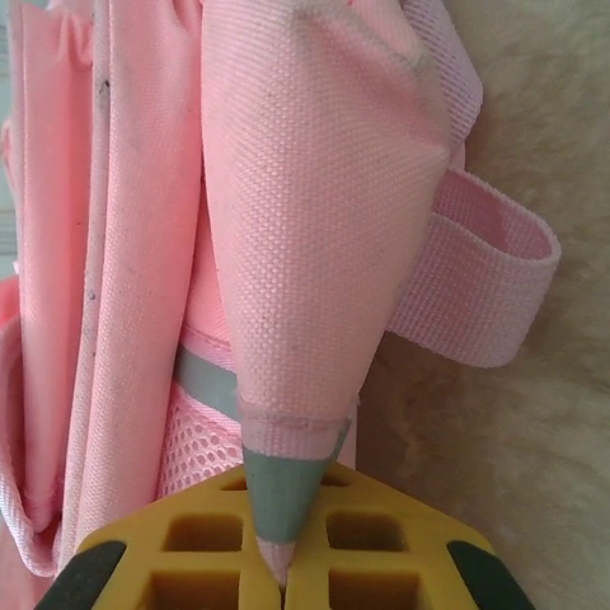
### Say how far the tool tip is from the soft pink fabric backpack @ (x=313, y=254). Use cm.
5.0

